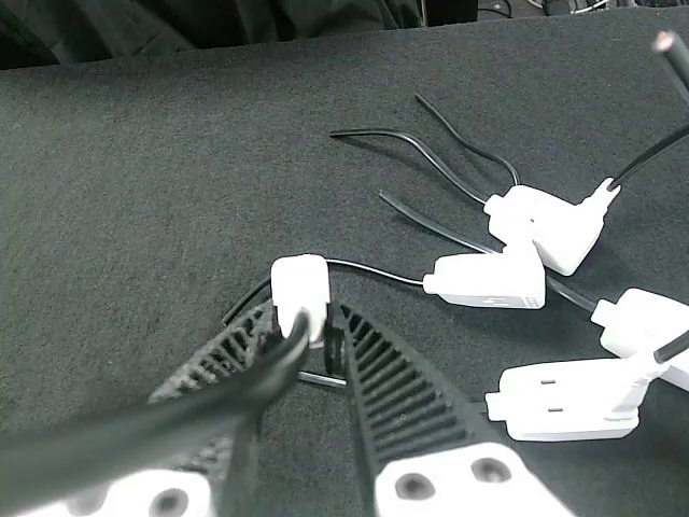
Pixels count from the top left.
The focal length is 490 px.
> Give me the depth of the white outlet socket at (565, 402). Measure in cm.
approximately 19.8 centimeters
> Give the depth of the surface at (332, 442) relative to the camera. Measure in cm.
approximately 23.4 centimeters
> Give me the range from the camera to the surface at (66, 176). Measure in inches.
approximately 15.4 inches
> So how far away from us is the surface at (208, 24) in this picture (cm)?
approximately 41.4 centimeters
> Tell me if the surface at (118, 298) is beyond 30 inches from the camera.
no
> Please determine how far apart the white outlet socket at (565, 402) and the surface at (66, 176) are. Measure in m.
approximately 0.383 meters
